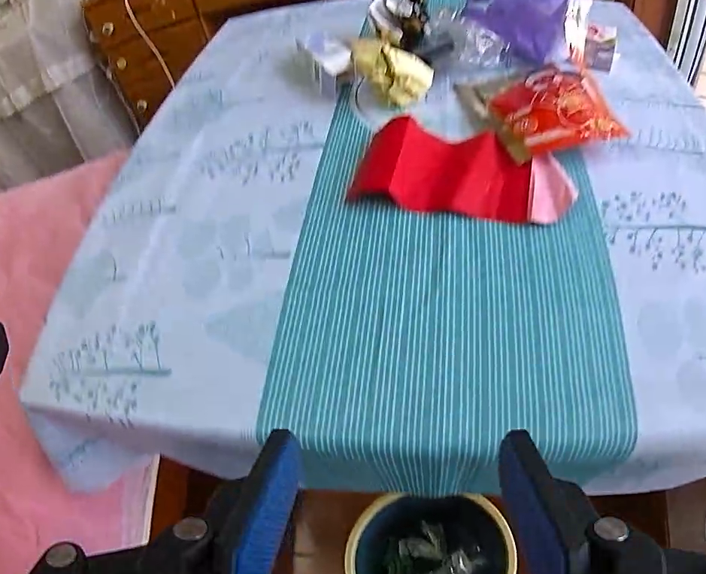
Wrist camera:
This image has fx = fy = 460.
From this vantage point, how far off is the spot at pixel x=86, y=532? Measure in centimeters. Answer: 45.4 cm
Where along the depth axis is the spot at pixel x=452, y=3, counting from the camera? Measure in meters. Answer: 0.564 m
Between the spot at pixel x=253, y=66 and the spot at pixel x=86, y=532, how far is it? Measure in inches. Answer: 24.7 in
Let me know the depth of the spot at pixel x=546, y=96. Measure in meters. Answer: 0.353 m
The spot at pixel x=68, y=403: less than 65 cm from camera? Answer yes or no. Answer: yes
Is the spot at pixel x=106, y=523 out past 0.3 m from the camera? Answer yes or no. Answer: yes
